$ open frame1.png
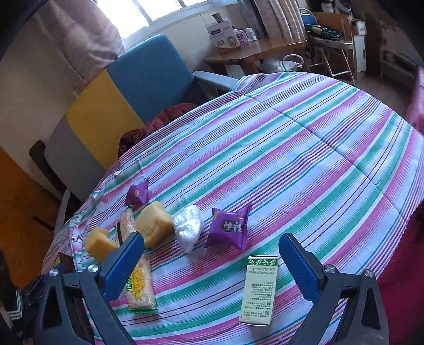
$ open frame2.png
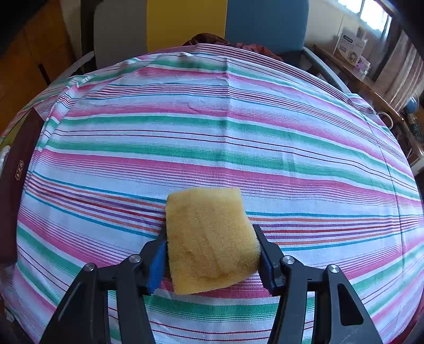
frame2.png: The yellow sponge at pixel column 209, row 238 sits 9.5 cm from the camera.
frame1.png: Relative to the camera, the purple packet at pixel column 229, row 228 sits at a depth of 17.9 cm.
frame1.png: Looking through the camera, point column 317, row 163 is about 20.1 cm away.
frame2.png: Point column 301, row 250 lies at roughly 11.5 cm from the camera.
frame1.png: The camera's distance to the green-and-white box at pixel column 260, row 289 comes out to 12.4 cm.
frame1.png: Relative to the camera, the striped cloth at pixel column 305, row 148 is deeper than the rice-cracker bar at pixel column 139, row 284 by 3.4 cm.
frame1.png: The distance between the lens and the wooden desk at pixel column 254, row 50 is 60.1 cm.
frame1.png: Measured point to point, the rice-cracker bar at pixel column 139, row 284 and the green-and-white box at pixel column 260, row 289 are 17.1 cm apart.
